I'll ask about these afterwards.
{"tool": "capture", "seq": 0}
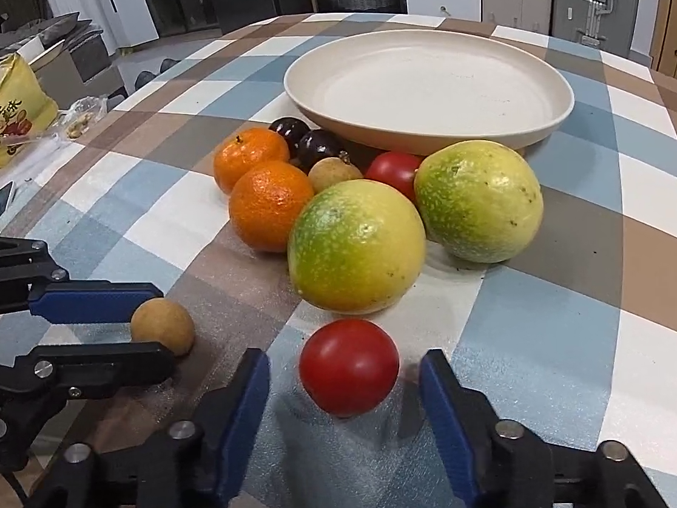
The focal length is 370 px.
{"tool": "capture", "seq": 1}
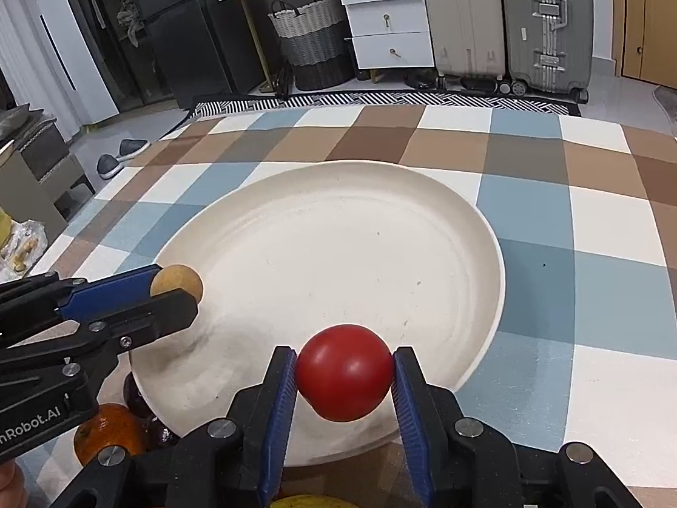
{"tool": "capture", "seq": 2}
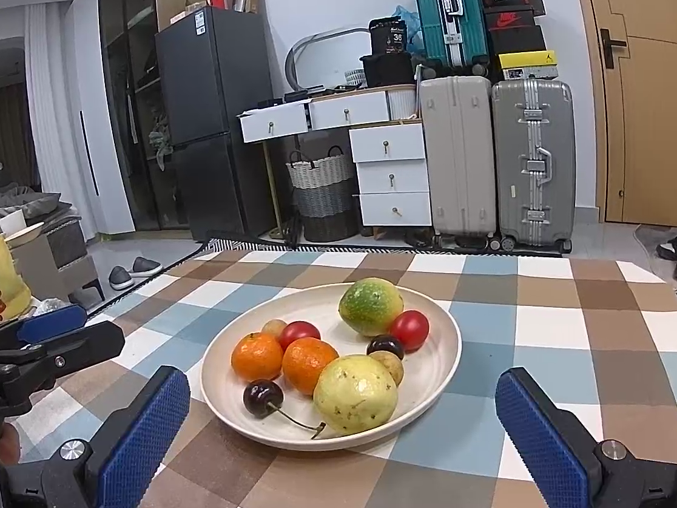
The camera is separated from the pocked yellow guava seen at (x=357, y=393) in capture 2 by 220 mm.
